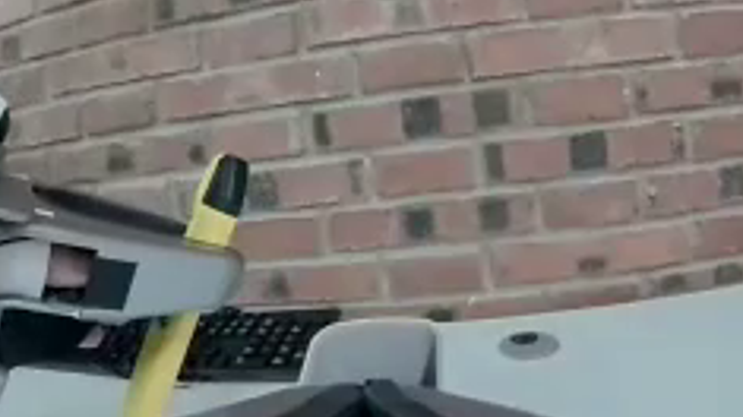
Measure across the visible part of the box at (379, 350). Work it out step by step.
Physical span: about 9.2 cm
Edge pixels: (308, 350), (437, 350)
Span in pixels = 437 - 308 = 129 px
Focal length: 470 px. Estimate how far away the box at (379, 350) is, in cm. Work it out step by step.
Depth = focal length * physical span / span in pixels = 470 * 9.2 / 129 = 33.5 cm
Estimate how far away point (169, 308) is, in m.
0.175
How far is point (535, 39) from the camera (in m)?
0.484
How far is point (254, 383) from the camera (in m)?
0.415
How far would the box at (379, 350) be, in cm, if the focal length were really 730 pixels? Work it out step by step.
Depth = focal length * physical span / span in pixels = 730 * 9.2 / 129 = 52.1 cm
